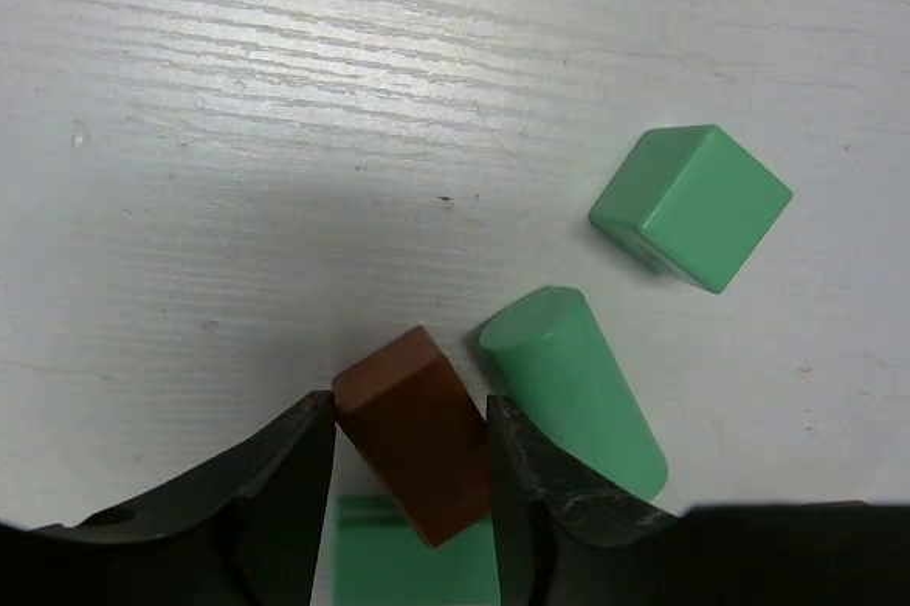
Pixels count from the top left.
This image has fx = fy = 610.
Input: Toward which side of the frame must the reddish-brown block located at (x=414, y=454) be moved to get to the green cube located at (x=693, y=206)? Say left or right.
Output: Right
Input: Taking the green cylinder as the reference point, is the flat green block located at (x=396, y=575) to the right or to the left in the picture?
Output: Left
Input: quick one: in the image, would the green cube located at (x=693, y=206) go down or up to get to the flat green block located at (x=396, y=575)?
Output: Down
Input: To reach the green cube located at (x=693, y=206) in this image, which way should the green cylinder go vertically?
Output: Up
